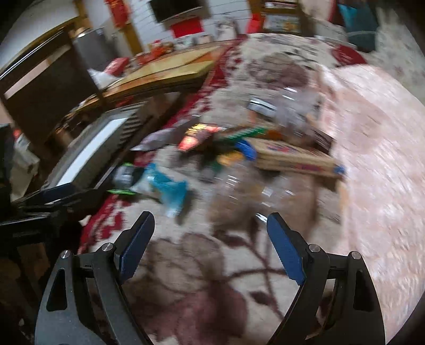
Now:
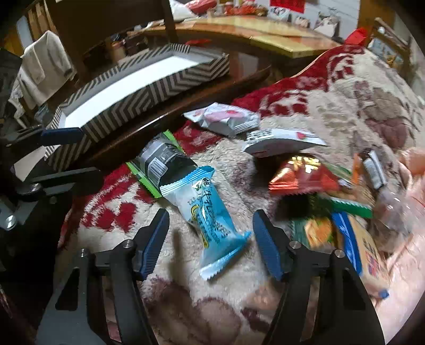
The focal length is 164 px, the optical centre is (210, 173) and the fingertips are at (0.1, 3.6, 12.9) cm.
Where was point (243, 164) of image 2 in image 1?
[174, 154]
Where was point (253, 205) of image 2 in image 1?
[186, 170]
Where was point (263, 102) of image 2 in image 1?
[179, 118]
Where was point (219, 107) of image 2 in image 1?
[153, 134]
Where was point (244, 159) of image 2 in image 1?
[173, 152]
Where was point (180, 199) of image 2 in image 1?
[142, 185]
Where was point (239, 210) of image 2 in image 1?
[180, 177]
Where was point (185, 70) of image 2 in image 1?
[124, 123]
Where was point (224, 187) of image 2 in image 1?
[167, 171]
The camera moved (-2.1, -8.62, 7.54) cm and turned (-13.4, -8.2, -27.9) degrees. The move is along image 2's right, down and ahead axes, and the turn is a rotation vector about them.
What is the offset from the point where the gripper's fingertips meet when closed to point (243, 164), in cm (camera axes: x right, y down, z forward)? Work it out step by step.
Match in image 1: (174, 154)
Lens distortion: small
Corrected for the turn = (174, 154) rotated by (13.4, 8.2, 27.9) degrees = (219, 105)
Disparity in y = 105 - 164 = -59 px
Pixels from centre = 105 - 173 = -68 px
Depth = (focal length × move down - pixels from centre × move ahead) / disparity = (164 × (-8.62) - (-68) × 7.54) / (-59) = (-1413.68 - (-512.72)) / (-59) = -900.96 / (-59) = 15.3 cm
Right of the camera = (x - centre x) × depth / focal length = (243 - 210) × 15.3 / 164 = 3.1 cm
Down from the camera = (y - centre y) × depth / focal length = (164 - 173) × 15.3 / 164 = -0.8 cm
From the fingertips = (right, down, depth) - fingertips = (3.1, -0.8, 15.3) - (0.1, 3.6, 12.9) = (3.0, -4.4, 2.4) cm
Between the fingers? no
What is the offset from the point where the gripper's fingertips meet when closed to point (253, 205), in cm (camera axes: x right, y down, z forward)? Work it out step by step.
Match in image 1: (186, 170)
Lens distortion: small
Corrected for the turn = (186, 170) rotated by (13.4, 8.2, 27.9) degrees = (222, 127)
Disparity in y = 127 - 205 = -78 px
Pixels from centre = 127 - 173 = -46 px
Depth = (focal length × move down - pixels from centre × move ahead) / disparity = (164 × (-8.62) - (-46) × 7.54) / (-78) = (-1413.68 - (-346.84)) / (-78) = -1066.84 / (-78) = 13.7 cm
Right of the camera ≈ 3.7 cm
Down from the camera ≈ 2.8 cm
From the fingertips = (right, down, depth) - fingertips = (3.7, 2.8, 13.7) - (0.1, 3.6, 12.9) = (3.6, -0.8, 0.8) cm
Between the fingers? maybe
